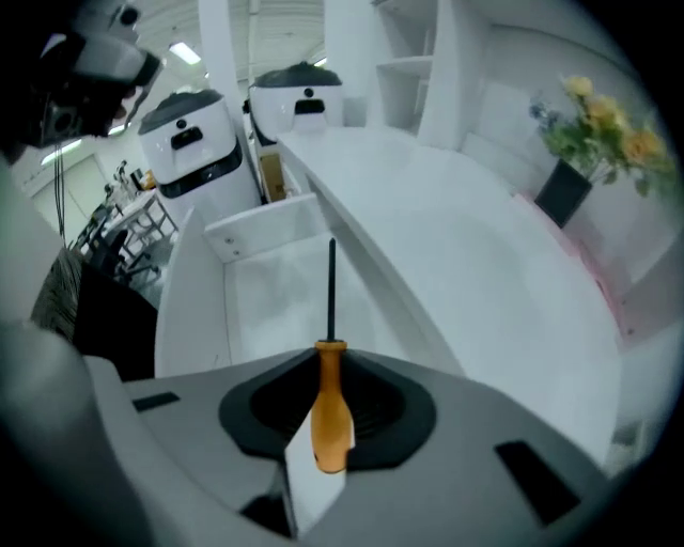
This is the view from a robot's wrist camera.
### What depth does the camera see the open white drawer at pixel (262,288) at? [m] Roughly is fine.
Approximately 0.25 meters.

### Which is closest to the camera between the point at (299,202) and the screwdriver at pixel (328,396)?
The screwdriver at pixel (328,396).

### Camera distance of the point at (368,297)? [m] Roughly is fine.
Approximately 0.25 meters.

### How far is the open white drawer at pixel (262,288) away from the screwdriver at pixel (328,396)? [m] Roughly is fine.
Approximately 0.20 meters.

### I want the one farther from the camera, the point at (236,177) or the point at (483,280).
The point at (236,177).

